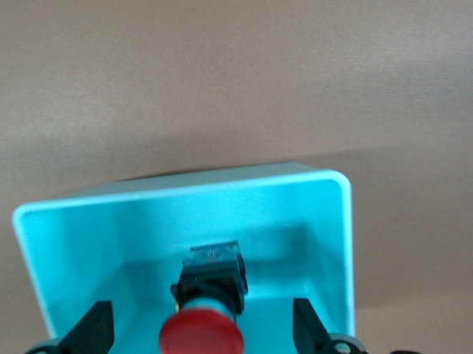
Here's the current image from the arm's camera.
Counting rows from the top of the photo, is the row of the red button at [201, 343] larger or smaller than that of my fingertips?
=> Larger
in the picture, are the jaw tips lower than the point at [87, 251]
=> Yes
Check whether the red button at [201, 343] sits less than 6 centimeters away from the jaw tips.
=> Yes
